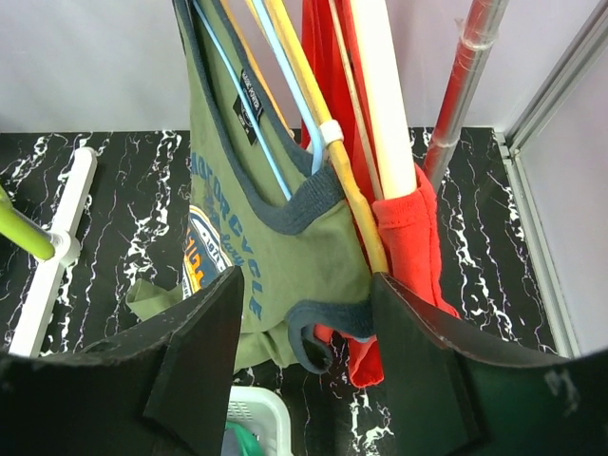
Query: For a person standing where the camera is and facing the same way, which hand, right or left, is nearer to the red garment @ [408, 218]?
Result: Right.
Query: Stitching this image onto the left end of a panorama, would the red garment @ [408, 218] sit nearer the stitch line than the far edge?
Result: Yes.
